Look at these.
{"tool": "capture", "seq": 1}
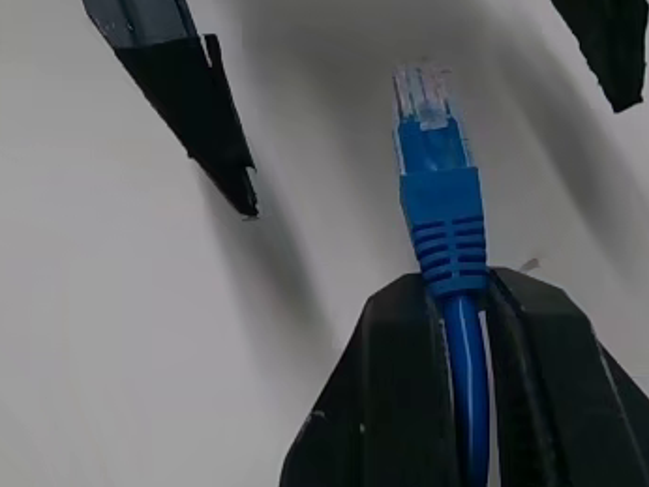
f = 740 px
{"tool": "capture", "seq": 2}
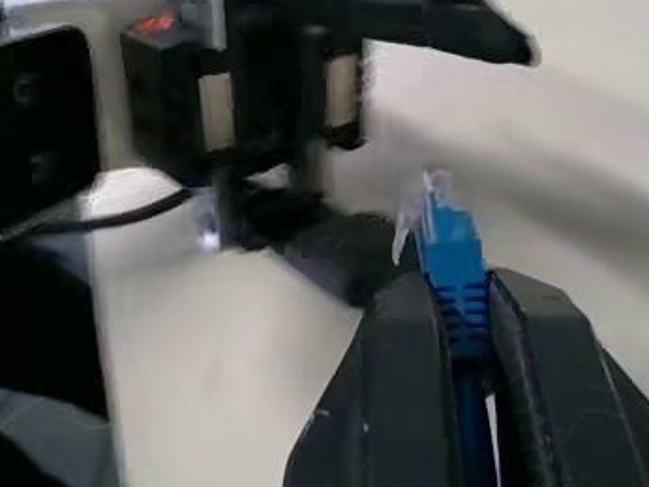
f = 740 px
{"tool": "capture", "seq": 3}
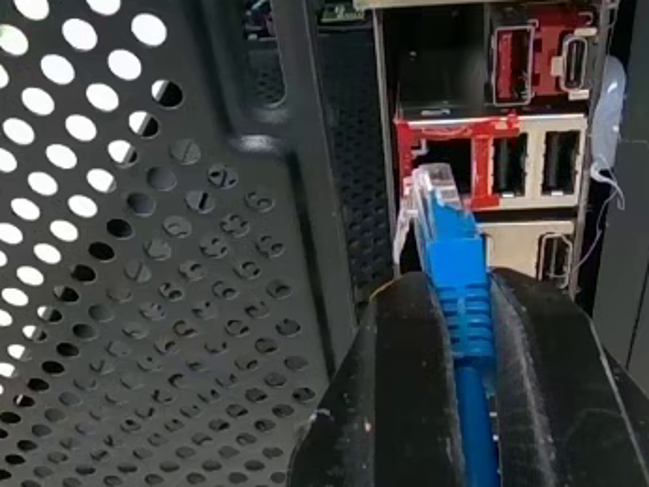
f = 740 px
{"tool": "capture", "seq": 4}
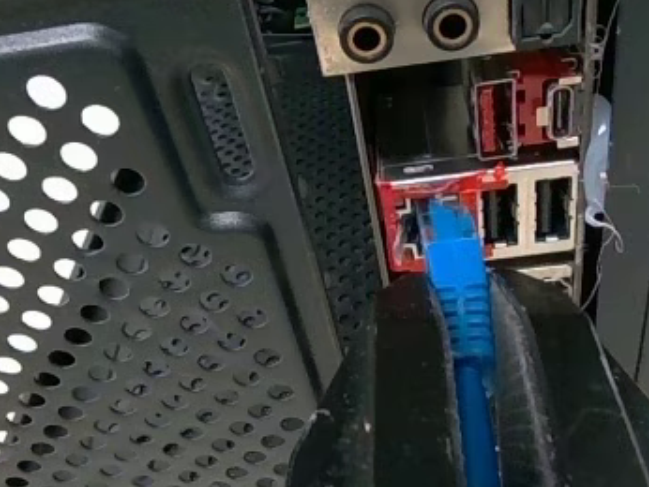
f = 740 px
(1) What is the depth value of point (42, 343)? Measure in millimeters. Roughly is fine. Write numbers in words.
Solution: one hundred thirty-five millimetres
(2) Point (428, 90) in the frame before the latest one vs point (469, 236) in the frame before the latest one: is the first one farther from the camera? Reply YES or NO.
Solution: YES
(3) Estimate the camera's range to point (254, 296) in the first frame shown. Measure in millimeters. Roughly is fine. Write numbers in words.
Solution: one hundred sixty-seven millimetres
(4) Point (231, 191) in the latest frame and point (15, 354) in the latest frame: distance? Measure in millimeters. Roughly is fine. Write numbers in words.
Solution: fifty-five millimetres
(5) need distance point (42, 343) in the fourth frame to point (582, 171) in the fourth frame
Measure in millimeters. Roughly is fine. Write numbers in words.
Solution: ninety-seven millimetres
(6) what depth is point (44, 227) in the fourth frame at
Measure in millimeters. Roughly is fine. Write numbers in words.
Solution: one hundred sixteen millimetres
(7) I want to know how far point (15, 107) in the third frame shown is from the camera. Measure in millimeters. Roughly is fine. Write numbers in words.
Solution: one hundred twenty-two millimetres
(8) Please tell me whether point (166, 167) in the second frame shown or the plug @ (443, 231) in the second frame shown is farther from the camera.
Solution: point (166, 167) in the second frame shown
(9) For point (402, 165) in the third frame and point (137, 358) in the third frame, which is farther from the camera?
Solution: point (137, 358) in the third frame
